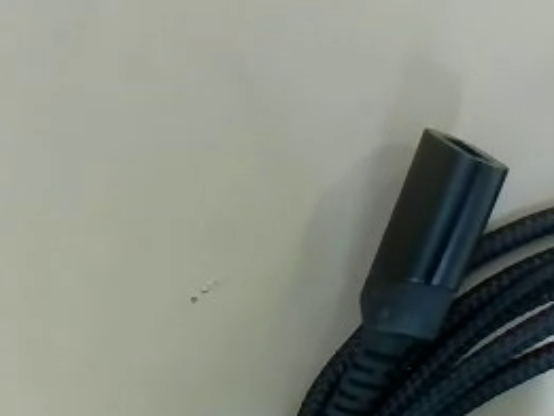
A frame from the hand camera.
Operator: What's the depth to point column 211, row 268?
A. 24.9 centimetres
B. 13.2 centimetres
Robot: B.
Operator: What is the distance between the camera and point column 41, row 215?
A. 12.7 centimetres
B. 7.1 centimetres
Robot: A.
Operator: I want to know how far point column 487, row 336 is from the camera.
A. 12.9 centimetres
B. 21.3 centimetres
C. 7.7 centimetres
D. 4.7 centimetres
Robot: A.
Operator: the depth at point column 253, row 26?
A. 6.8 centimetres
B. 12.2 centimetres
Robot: B.
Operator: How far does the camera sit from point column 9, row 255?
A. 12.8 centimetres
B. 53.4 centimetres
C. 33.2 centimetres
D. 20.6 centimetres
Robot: A.
